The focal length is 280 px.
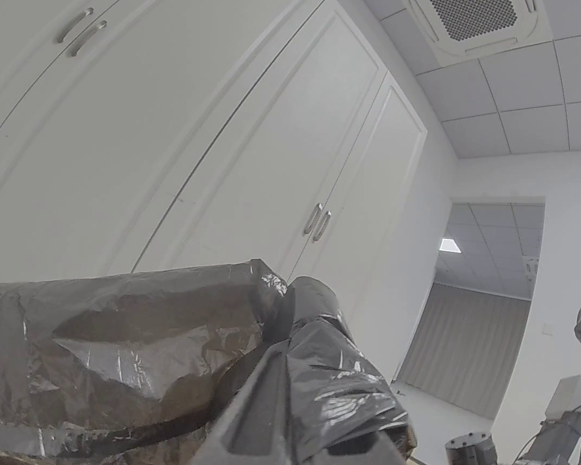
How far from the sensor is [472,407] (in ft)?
15.246

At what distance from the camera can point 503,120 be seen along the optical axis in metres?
1.992

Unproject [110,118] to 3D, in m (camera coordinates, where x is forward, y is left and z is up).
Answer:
(0.496, 0.382, 0.232)

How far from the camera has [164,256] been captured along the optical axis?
1.983 feet

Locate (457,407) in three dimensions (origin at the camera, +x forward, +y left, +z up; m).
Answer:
(4.867, -3.472, -3.777)

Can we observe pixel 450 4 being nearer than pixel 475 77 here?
Yes

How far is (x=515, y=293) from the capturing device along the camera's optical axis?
504.2 centimetres

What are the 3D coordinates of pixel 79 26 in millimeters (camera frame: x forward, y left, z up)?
(410, 458, 427)

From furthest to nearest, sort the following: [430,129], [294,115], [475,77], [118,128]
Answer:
[430,129]
[475,77]
[294,115]
[118,128]

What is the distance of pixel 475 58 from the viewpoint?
163.6 cm

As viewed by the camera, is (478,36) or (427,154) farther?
(427,154)

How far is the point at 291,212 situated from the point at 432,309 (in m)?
6.803

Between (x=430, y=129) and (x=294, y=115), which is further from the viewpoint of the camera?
(x=430, y=129)

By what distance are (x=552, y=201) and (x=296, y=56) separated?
2512mm

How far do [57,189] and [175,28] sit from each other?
45.6 cm

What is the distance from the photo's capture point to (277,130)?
741mm

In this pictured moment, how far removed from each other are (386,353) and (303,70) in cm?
230.8

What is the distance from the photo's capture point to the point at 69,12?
0.388m

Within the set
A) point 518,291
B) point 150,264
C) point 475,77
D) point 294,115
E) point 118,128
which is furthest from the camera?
point 518,291

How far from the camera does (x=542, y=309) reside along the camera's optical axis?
161.7 centimetres

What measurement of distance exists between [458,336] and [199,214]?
6.799 meters

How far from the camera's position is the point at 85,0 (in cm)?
40.1

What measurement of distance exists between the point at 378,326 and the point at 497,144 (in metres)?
2.100
